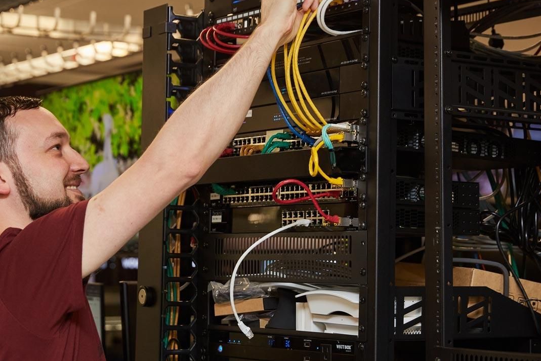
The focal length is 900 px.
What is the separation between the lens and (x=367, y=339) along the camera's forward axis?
53.8 inches

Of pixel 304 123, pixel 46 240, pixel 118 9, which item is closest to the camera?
pixel 46 240

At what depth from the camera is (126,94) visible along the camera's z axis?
266 inches

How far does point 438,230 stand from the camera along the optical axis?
134 cm

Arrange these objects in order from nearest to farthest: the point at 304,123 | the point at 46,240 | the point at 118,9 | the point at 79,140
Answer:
1. the point at 46,240
2. the point at 304,123
3. the point at 118,9
4. the point at 79,140

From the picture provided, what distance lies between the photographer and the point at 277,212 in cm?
156

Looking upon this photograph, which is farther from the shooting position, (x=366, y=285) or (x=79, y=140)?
(x=79, y=140)

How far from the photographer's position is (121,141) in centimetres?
667

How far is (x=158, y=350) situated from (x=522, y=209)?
0.73m

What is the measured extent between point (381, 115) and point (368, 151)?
2.3 inches

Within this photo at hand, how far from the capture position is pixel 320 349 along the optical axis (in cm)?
147

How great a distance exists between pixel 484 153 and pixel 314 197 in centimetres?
31

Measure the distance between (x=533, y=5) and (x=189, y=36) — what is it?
25.7 inches

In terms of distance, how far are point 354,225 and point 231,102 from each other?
303 millimetres

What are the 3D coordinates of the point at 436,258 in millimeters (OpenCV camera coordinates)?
(244, 115, 1333)

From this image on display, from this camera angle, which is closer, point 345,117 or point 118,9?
point 345,117

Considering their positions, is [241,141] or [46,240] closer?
[46,240]

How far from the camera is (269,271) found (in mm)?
1535

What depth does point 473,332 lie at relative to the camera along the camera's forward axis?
1.38 meters

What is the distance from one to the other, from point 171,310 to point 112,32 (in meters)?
3.77

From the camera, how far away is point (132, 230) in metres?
1.23

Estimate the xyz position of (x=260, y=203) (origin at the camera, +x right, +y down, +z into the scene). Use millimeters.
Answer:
(-18, 40, 1578)

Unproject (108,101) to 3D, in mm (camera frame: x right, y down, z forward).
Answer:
(-1257, -611, 6929)
